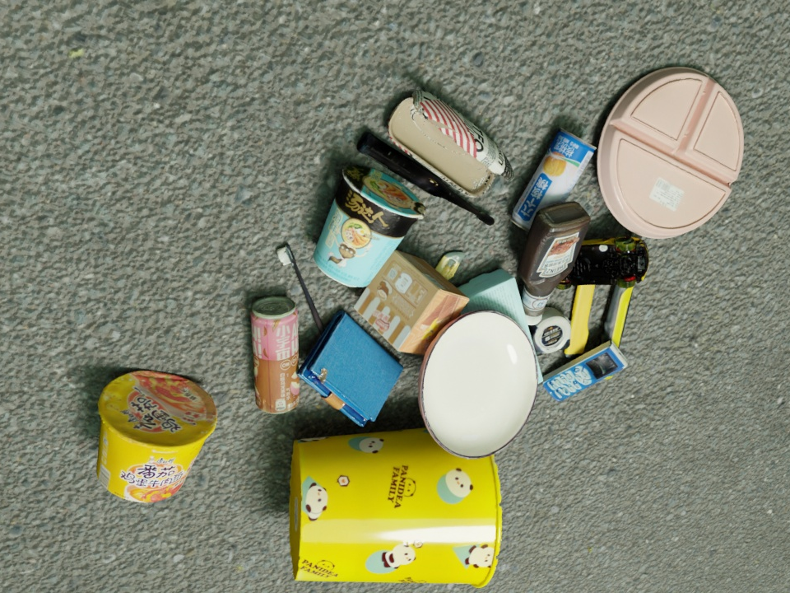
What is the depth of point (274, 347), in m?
0.938
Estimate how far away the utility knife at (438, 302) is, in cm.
102.8
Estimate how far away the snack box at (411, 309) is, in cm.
96.0
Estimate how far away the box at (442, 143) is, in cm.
91.3
